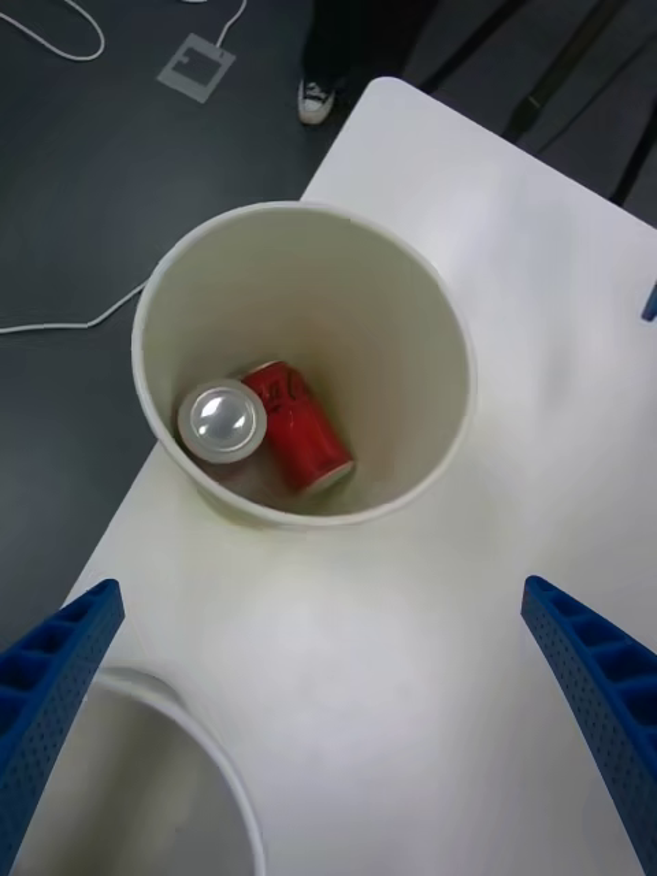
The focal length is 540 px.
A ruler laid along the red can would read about 126 mm.
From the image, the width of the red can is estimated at 57 mm.
